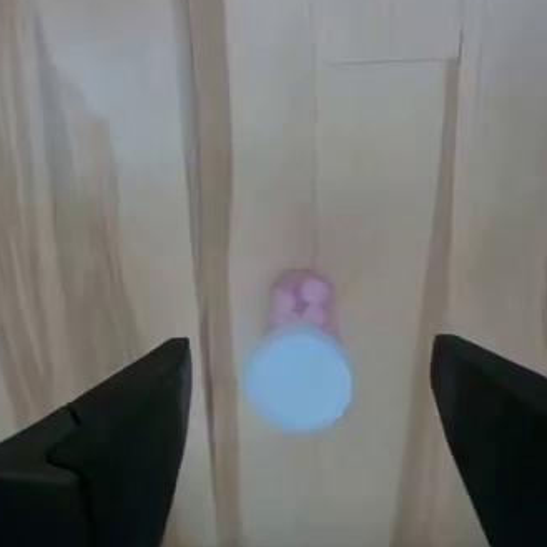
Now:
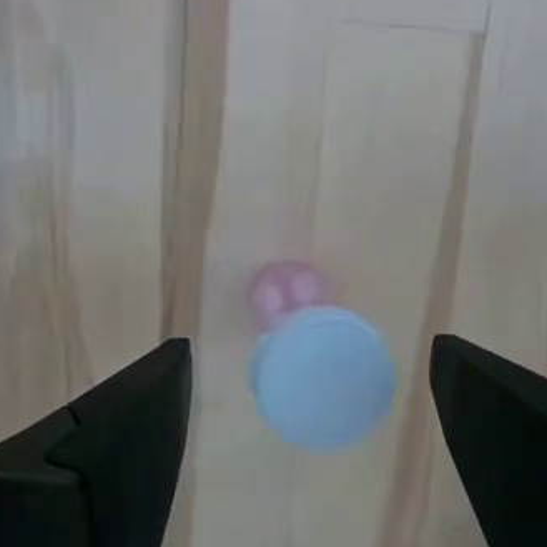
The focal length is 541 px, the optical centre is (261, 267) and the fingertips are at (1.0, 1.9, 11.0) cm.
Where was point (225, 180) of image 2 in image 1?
[239, 207]
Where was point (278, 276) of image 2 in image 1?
[289, 284]
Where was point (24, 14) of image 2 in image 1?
[70, 94]
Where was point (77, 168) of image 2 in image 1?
[122, 208]
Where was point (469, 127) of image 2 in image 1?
[451, 142]
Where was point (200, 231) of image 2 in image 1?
[223, 251]
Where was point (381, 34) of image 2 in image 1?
[363, 71]
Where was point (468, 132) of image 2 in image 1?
[450, 146]
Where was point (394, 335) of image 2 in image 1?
[395, 329]
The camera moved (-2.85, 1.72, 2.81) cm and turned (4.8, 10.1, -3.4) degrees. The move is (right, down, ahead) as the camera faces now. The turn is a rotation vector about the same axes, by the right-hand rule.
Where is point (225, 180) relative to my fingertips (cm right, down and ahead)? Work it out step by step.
In image 1: (239, 207)
Lens distortion: small
Without the rotation = (239, 207) rotated by (-4.8, -10.1, 3.4) degrees = (145, 248)
Shift in x = 145 - 225 = -80 px
Pixels from centre = 145 - 261 = -116 px
Depth = (focal length · move right - pixels from centre · move ahead) / shift = (541 · (-2.85) - (-116) · 2.81) / (-80) = (-1541.85 - (-325.96)) / (-80) = -1215.89 / (-80) = 15.2 cm
Right of the camera = (x - centre x) · depth / focal length = (225 - 261) · 15.2 / 541 = -1.0 cm
Down from the camera = (y - centre y) · depth / focal length = (180 - 267) · 15.2 / 541 = -2.4 cm
Offset = (right, down, depth) - fingertips = (-1.0, -2.4, 15.2) - (1.0, 1.9, 11.0) = (-2.0, -4.3, 4.2) cm
Is that point where the fingertips would close? no
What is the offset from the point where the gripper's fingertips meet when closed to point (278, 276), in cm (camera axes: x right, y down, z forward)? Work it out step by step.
In image 1: (289, 284)
Lens distortion: small
Without the rotation = (289, 284) rotated by (-4.8, -10.1, 3.4) degrees = (191, 329)
Shift in x = 191 - 278 = -87 px
Pixels from centre = 191 - 261 = -70 px
Depth = (focal length · move right - pixels from centre · move ahead) / shift = (541 · (-2.85) - (-70) · 2.81) / (-87) = (-1541.85 - (-196.7)) / (-87) = -1345.15 / (-87) = 15.5 cm
Right of the camera = (x - centre x) · depth / focal length = (278 - 261) · 15.5 / 541 = 0.5 cm
Down from the camera = (y - centre y) · depth / focal length = (276 - 267) · 15.5 / 541 = 0.3 cm
Offset = (right, down, depth) - fingertips = (0.5, 0.3, 15.5) - (1.0, 1.9, 11.0) = (-0.5, -1.6, 4.5) cm
Is that point where the fingertips would close? no
